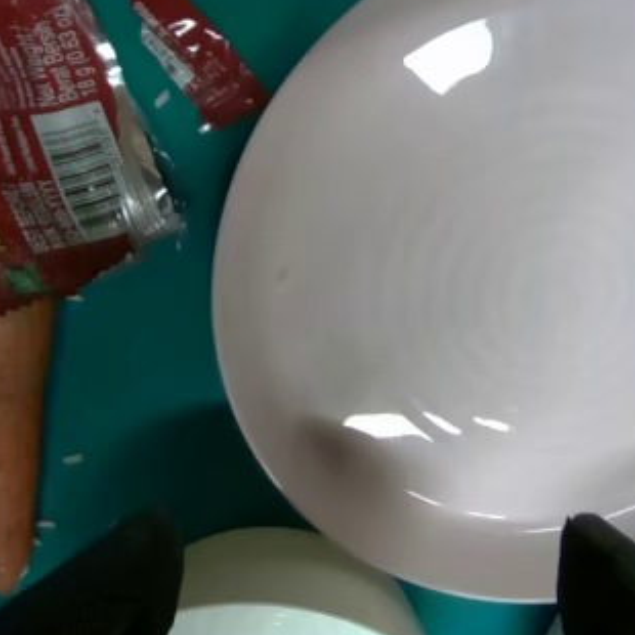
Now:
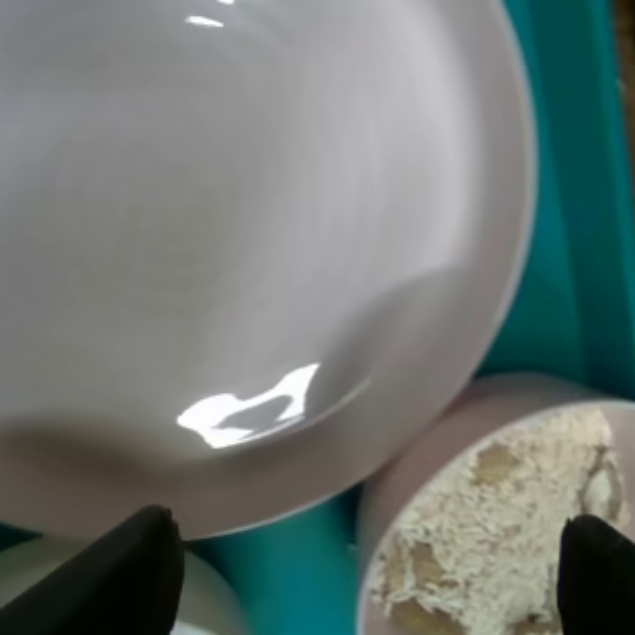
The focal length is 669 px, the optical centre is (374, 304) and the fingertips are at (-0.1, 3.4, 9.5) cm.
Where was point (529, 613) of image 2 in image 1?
out of view
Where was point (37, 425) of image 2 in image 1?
[339, 435]
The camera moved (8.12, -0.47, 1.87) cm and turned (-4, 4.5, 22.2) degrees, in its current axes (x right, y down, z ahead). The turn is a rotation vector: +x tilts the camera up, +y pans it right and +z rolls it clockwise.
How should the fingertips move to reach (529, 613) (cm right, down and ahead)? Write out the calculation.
Same point in image 1: out of view, so can't triangulate
Estimated depth ≈ 22.7 cm
Right of the camera = (x − centre x) × depth / focal length = (529 − 374) × 22.7 / 669 = 5.3 cm
Down from the camera = (y − centre y) × depth / focal length = (613 − 304) × 22.7 / 669 = 10.5 cm
From the fingertips = (right, down, depth) − fingertips = (5.3, 10.5, 22.7) − (-0.1, 3.4, 9.5) = (5.4, 7.1, 13.2) cm
Would closing now pinch that exact spot? no
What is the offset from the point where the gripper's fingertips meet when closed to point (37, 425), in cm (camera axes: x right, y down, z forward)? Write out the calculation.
Same point in image 1: (339, 435)
Lens distortion: small
Without the rotation = (339, 435) rotated by (4, -4.5, -22.2) degrees = (331, 402)
Disparity in x = 331 − 37 = 294 px
Pixels from centre = 331 − 374 = -43 px
Depth = (focal length × move right − pixels from centre × move ahead) / disparity = (669 × 8.12 − (-43) × 1.87) / 294 = (5432.28 − (-80.41)) / 294 = 5512.69 / 294 = 18.8 cm
Right of the camera = (x − centre x) × depth / focal length = (37 − 374) × 18.8 / 669 = -9.5 cm
Down from the camera = (y − centre y) × depth / focal length = (425 − 304) × 18.8 / 669 = 3.4 cm
From the fingertips = (right, down, depth) − fingertips = (-9.5, 3.4, 18.8) − (-0.1, 3.4, 9.5) = (-9.4, 0.0, 9.3) cm
Would closing now pinch that exact spot? no
